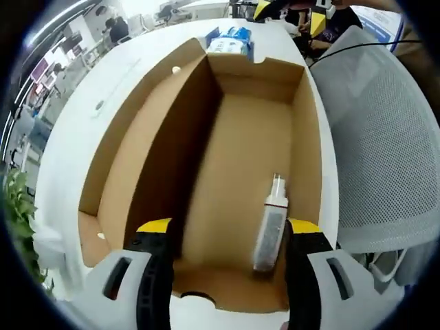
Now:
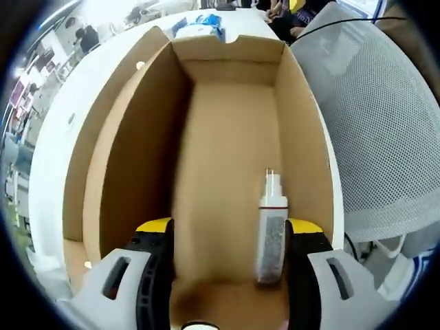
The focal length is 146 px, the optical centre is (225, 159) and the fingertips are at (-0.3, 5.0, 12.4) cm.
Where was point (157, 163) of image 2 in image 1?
[184, 159]
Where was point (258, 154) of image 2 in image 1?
[270, 161]
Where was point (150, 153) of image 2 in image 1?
[180, 151]
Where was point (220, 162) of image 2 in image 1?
[237, 164]
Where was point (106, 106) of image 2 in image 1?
[139, 101]
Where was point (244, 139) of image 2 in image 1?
[260, 147]
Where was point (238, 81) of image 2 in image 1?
[261, 96]
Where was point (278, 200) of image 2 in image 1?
[280, 200]
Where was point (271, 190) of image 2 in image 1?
[276, 191]
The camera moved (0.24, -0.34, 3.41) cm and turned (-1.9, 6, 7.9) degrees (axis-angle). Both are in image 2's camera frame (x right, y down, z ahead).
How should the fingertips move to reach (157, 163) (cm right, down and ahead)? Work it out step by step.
In image 1: (184, 159)
Lens distortion: too large to triangulate
Depth by eye: about 14.9 cm
Right of the camera: about -7.6 cm
Down from the camera: about 0.4 cm
Offset = (right, down, depth) - fingertips = (-7.6, 0.4, 14.9) - (-0.3, 5.0, 12.4) = (-7.3, -4.6, 2.5) cm
Between the fingers? no
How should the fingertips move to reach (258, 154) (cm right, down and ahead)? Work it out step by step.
In image 1: (270, 161)
Lens distortion: small
With the camera's turn undone = (270, 161) rotated by (1.9, -6, -7.9) degrees = (253, 151)
Disparity in x = 253 - 258 = -5 px, too small to triangulate
Depth by eye: about 17.1 cm
Right of the camera = (x - centre x) * depth / focal length = (258 - 225) * 17.1 / 146 = 3.9 cm
Down from the camera = (y - centre y) * depth / focal length = (154 - 159) * 17.1 / 146 = -0.6 cm
Offset = (right, down, depth) - fingertips = (3.9, -0.6, 17.1) - (-0.3, 5.0, 12.4) = (4.2, -5.6, 4.7) cm
Between the fingers? no
